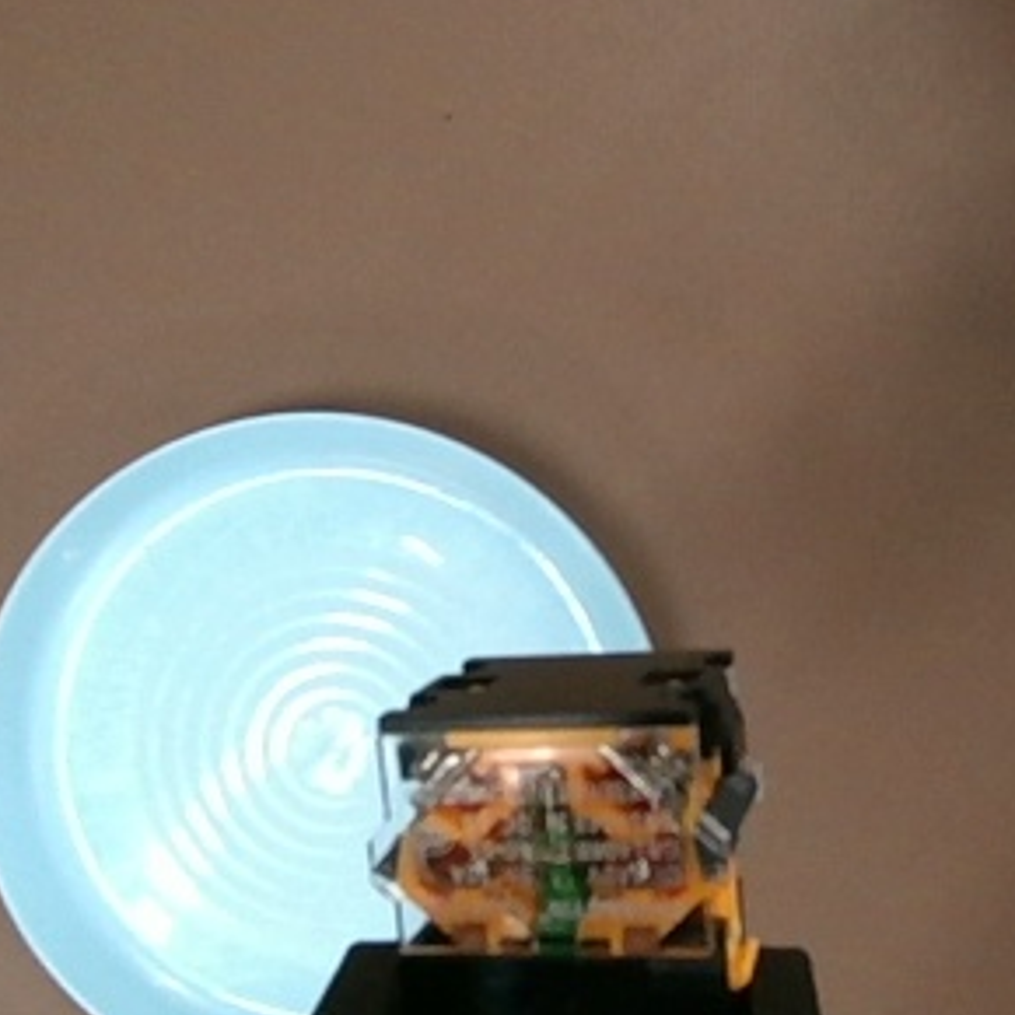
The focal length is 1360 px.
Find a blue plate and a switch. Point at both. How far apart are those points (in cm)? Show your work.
Blue plate: pixel (225, 715), depth: about 36.9 cm
Switch: pixel (561, 848), depth: about 13.2 cm
Gap across the image: about 10.9 cm
Depth gap = 36.9 - 13.2 = 23.7 cm
Distance = sqrt(gap across the image^2 + depth gap^2) = sqrt(10.9^2 + 23.7^2) = 26.1 cm
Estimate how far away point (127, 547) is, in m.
0.362
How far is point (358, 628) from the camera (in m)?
0.369
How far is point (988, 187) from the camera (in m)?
0.371
